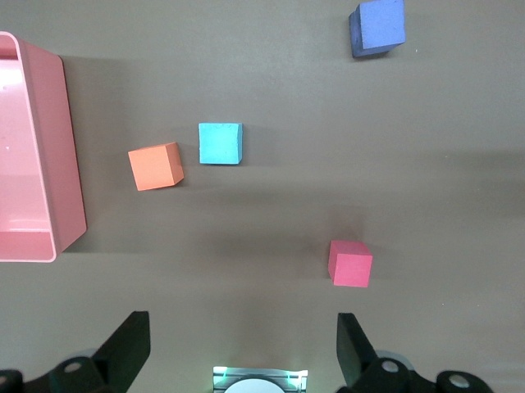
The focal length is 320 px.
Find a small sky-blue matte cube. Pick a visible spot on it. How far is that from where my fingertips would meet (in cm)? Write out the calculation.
Where the fingertips would meet: at (245, 320), depth ≈ 16.4 cm
Small sky-blue matte cube: at (219, 138), depth ≈ 47.0 cm
Forward = object depth - fingertip depth = 47.0 - 16.4 = 30.6 cm
Right of the fingertips ≈ -5.7 cm
Down from the fingertips ≈ -15.3 cm
Distance = √(forward² + right² + down²) = √(30.6² + (-5.7)² + (-15.3)²) = 34.7 cm
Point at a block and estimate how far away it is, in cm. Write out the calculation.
Location: (156, 164)
Edges: (133, 171), (181, 162)
Size in pixels = √((181 - 133)² + (171 - 162)²) = 49 px
True size ≈ 7.7 cm
Depth = focal length × true size / size in pixels = 320 × 7.7 / 49 = 50.3 cm
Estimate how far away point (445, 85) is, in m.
0.504
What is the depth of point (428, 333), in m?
0.625
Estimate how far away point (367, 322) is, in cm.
62.1
